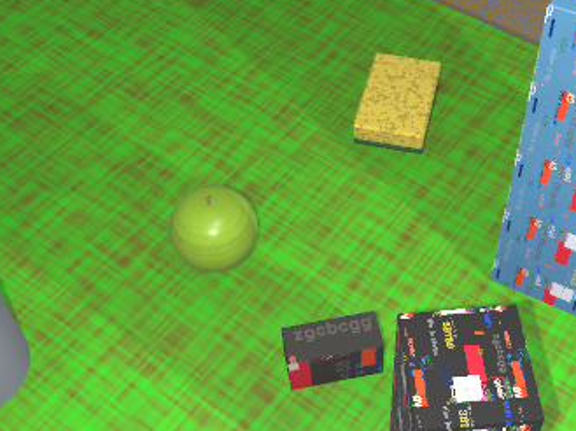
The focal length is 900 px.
Need the closer of the sponge seen at (398, 104) and the box seen at (459, 423) to the camera.
box
What is the distance between the camera and the point at (79, 70)? Answer in mm.
912
Who's closer to the camera, the point at (394, 121) or the point at (400, 344)?
point at (400, 344)
Depth ordering question: the point at (533, 205) in front of the point at (109, 293) relative to the camera? (Y/N)
Y.
How far is the point at (562, 226) from me, looking through this camera? Answer in mm.
637
Using depth, how far is the point at (400, 344) from the box seen at (459, 423)? Answer in mm.
59
Say the depth of the point at (517, 48). Answer in mm.
898
How far is the sponge seen at (398, 104) away from the point at (533, 205)? Answer in mm.
224
